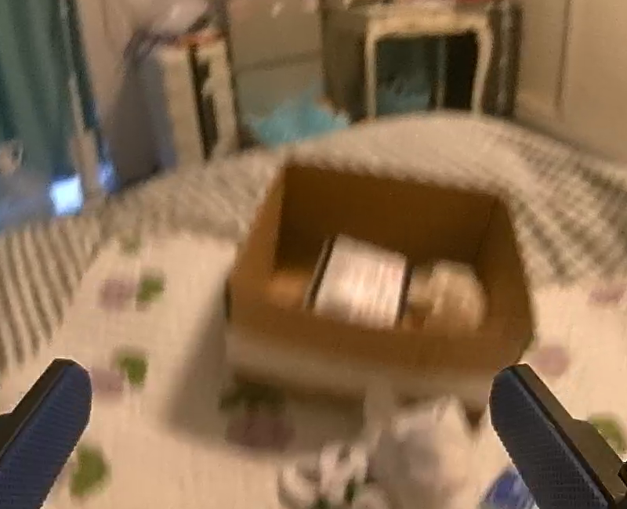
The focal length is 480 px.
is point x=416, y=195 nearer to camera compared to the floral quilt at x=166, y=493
No
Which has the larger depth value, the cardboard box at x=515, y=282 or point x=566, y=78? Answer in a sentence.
Of the cardboard box at x=515, y=282 and point x=566, y=78, the more remote from the camera is point x=566, y=78.
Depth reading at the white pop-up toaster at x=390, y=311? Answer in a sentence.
I can't tell, because I don't see any white pop-up toaster.
